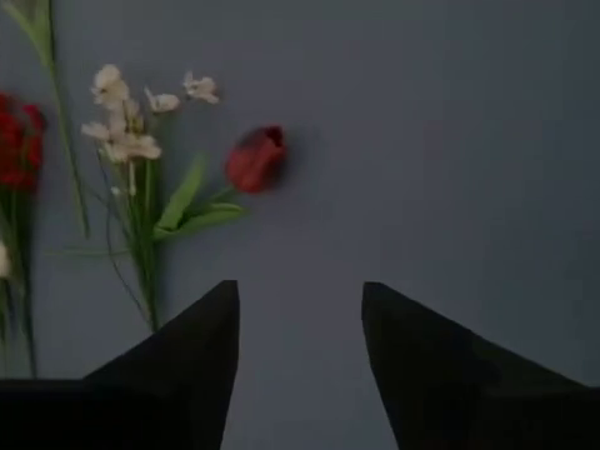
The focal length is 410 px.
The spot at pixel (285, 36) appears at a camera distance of 271 millimeters.
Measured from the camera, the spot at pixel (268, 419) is 277 millimeters away.
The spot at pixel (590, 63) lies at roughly 189 millimeters from the camera.
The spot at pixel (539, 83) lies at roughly 199 millimeters from the camera.
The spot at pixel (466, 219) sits 214 millimeters from the camera.
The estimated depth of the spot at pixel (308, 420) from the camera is 261 millimeters.
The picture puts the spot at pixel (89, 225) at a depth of 390 millimeters.
